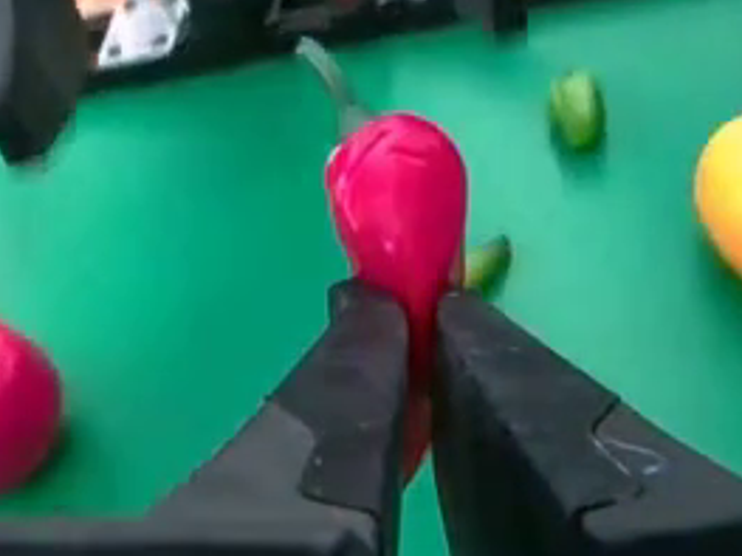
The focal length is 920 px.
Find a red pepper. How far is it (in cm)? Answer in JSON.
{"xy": [396, 173], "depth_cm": 10.2}
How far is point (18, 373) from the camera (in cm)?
34.3
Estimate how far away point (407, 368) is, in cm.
8.4
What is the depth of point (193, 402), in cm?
37.7
